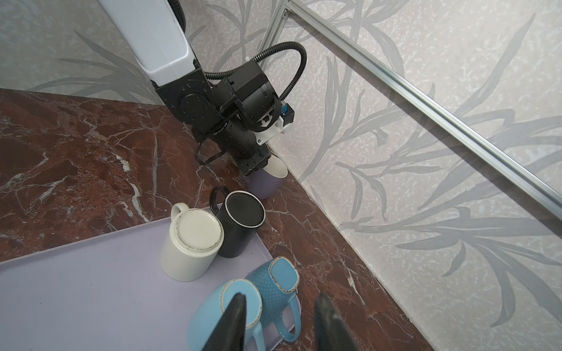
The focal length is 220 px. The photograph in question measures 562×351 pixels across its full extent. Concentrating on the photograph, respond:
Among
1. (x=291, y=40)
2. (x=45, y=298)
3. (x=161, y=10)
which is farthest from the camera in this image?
(x=291, y=40)

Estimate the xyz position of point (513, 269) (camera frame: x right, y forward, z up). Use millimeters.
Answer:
(500, 473, -191)

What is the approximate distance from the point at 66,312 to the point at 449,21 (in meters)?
0.829

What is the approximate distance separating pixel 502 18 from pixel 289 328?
0.694 m

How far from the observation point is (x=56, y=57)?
0.484m

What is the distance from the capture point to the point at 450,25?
49.3 cm

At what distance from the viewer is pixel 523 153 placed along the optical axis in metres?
0.447

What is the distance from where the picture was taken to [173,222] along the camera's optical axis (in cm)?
32.5

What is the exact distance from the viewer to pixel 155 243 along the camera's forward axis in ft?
1.197

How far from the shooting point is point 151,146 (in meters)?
0.511

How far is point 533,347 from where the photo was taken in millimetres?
464

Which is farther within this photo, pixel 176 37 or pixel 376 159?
pixel 376 159

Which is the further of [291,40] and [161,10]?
[291,40]

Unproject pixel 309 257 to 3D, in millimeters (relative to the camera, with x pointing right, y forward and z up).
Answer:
(68, 534, -189)

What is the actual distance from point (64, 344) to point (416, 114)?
2.421ft

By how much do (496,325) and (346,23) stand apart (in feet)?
2.620

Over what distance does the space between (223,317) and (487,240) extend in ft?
2.117

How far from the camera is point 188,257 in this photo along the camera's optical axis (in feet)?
1.004

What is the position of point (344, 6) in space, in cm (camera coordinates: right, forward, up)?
(17.8, 62.5, 44.8)

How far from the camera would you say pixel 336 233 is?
656 mm

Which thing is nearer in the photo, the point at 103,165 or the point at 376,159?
the point at 103,165

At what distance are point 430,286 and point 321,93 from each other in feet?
1.957

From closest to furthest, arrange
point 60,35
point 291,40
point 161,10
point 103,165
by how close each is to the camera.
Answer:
point 161,10, point 103,165, point 60,35, point 291,40
